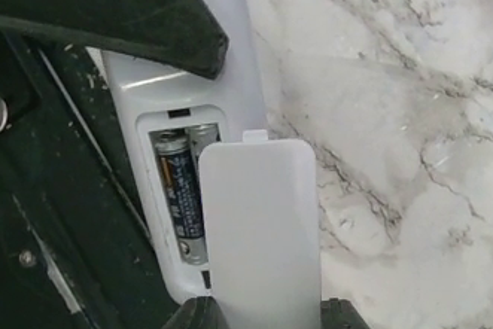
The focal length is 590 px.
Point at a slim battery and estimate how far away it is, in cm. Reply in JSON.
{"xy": [175, 158], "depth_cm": 17.4}
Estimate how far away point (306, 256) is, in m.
0.138
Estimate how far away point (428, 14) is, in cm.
35.7
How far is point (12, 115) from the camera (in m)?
0.391
